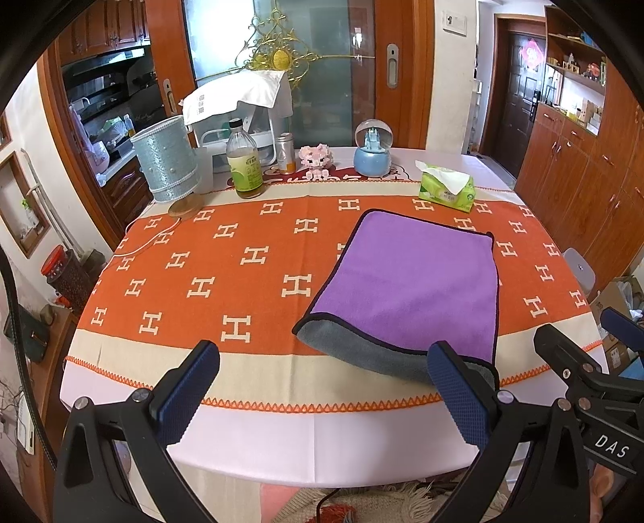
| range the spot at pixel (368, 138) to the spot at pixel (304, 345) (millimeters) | 517 |
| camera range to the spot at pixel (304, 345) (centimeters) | 33 |
